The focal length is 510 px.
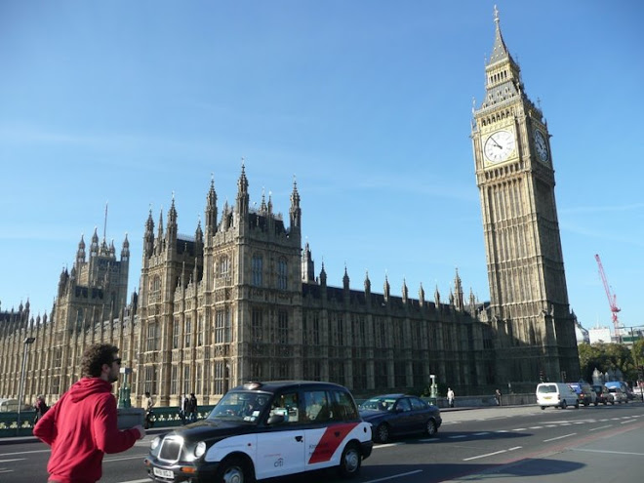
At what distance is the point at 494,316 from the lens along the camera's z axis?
72188 millimetres

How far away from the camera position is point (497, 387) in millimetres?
68875

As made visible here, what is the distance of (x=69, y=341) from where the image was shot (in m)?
79.1

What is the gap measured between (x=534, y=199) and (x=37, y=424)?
7474 cm

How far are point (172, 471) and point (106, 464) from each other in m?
6.31

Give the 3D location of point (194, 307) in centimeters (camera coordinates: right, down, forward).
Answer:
(-1153, 601, 4653)

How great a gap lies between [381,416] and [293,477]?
24.8 feet

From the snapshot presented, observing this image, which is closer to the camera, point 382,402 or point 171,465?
point 171,465

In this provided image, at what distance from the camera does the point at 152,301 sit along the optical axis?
52.6m

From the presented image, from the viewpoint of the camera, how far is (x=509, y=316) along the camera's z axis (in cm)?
7144

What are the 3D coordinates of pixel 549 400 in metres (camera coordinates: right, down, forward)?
(17.57, 12.26, 39.62)

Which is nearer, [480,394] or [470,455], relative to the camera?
[470,455]

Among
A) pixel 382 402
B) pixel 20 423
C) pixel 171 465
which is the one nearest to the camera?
pixel 171 465

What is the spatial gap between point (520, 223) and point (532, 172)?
24.5 feet

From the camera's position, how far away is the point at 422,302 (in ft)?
211

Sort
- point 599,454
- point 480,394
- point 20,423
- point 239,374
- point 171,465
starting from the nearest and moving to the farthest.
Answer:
point 171,465 < point 599,454 < point 20,423 < point 239,374 < point 480,394

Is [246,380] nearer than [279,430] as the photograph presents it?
No

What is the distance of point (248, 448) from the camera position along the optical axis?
31.0 ft

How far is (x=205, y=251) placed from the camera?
47094mm

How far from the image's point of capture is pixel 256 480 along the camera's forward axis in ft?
31.5

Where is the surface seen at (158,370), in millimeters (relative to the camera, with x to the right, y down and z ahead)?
(-15615, 12305, 49094)

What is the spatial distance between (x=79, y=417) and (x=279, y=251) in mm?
41207

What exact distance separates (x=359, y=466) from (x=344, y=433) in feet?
3.23
